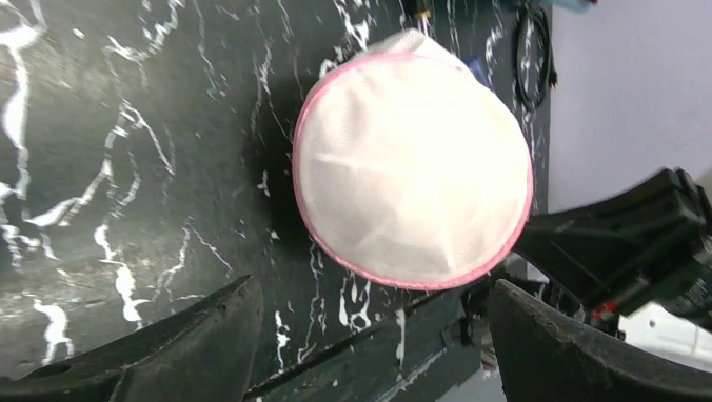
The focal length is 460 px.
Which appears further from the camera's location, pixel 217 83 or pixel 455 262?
pixel 455 262

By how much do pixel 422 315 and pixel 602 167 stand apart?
481 mm

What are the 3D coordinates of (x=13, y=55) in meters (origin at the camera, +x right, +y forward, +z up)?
(-0.140, 0.195, 0.059)

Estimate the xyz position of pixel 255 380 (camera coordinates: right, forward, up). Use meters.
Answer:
(-0.066, 0.297, -0.118)

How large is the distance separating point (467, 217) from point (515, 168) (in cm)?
4.9

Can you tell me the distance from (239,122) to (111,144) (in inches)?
2.99

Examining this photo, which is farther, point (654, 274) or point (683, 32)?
point (683, 32)

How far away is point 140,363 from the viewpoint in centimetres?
7.5

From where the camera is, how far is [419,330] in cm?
45.8

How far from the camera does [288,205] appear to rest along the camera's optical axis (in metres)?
0.312

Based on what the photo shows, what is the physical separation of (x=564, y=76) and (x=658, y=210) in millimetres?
566

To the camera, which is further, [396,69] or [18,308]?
[396,69]

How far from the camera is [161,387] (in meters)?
0.079

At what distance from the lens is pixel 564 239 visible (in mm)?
308

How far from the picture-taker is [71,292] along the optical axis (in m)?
0.213

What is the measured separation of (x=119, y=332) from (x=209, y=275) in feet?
0.181

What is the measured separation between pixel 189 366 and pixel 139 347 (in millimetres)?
10

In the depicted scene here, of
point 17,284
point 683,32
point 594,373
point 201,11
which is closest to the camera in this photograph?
point 594,373

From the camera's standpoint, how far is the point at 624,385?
0.198 ft

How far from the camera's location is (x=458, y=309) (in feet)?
1.716

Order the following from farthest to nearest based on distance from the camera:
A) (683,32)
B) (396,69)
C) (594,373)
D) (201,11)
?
(683,32) → (396,69) → (201,11) → (594,373)

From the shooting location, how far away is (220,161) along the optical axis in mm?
271

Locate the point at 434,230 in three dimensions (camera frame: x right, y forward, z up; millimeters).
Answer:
(50, 285, -19)
